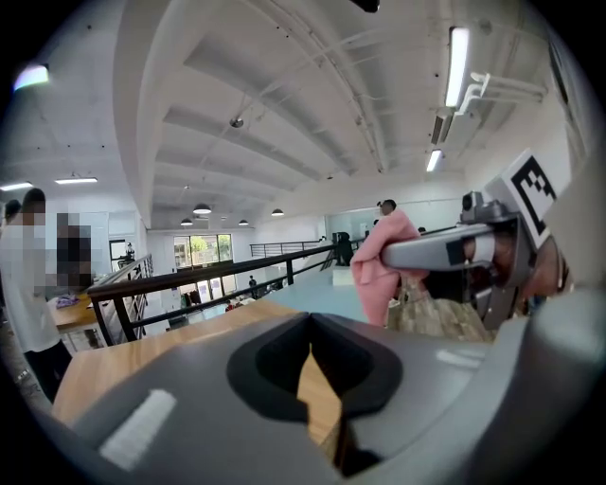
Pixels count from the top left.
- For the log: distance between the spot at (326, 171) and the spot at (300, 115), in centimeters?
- 335.7 cm.
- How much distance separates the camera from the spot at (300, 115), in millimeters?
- 2502 mm.
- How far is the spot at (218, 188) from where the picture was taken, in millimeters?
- 5239 mm.
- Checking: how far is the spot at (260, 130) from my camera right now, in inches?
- 114.1 in.
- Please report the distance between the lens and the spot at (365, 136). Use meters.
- 2.840 m.
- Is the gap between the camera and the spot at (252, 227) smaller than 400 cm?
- Nope.
